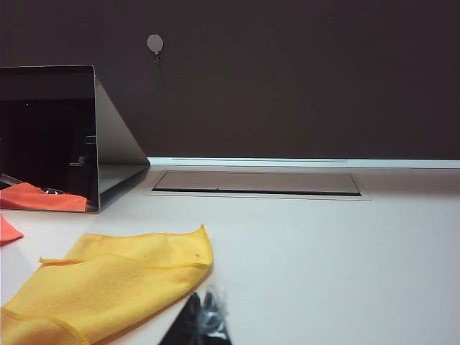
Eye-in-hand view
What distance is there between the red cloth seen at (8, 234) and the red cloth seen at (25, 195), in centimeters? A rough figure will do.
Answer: Approx. 10cm.
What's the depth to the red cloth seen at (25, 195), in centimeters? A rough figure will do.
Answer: Approx. 55cm.
